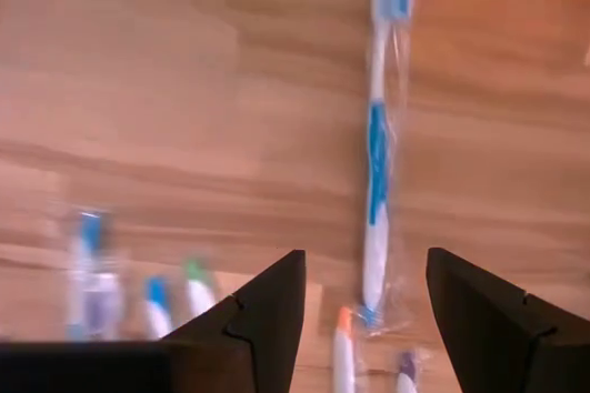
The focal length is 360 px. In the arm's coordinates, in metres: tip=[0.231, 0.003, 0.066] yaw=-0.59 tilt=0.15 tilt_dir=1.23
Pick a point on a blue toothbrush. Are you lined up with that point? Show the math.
Blue toothbrush: pixel (377, 167)
Going straight down, the gripper lands at: (364, 202)
Error right in the image ≈ 0.006 m
Error up in the image ≈ 0.018 m
Image right, in the arm's axes = (cos(yaw), sin(yaw)) = (cos(-0.59), sin(-0.59)) = (0.831, -0.556)
Image up, in the arm's axes = (-sin(yaw), cos(yaw)) = (0.556, 0.831)
Move = error right * image right + error up * image up = 0.006 * (0.831, -0.556) + 0.018 * (0.556, 0.831) = (0.015, 0.012) m
Target = tip + move = (0.231, 0.003) + (0.015, 0.012) = (0.246, 0.015) m
Distance to move = sqrt(0.015^2 + 0.012^2) = 0.019 m
Lined up (within 0.02 m)? 0.019 < 0.02, so yes
